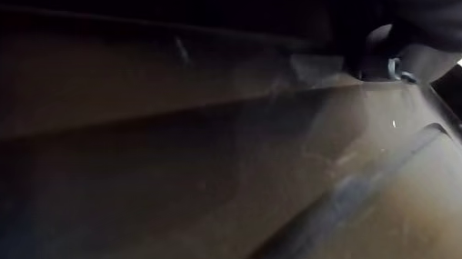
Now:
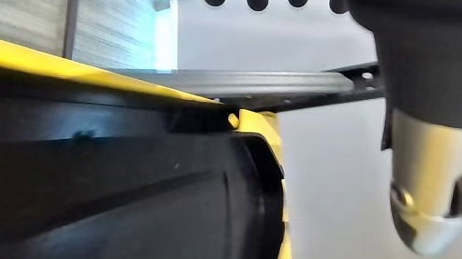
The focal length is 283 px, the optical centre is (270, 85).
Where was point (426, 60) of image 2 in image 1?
on the gripper
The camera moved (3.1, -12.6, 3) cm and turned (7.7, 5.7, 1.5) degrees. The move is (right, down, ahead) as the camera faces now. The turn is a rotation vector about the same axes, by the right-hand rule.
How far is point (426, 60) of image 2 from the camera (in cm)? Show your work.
In image 1: it moves with the camera, so can't triangulate
Depth ≈ 5.6 cm
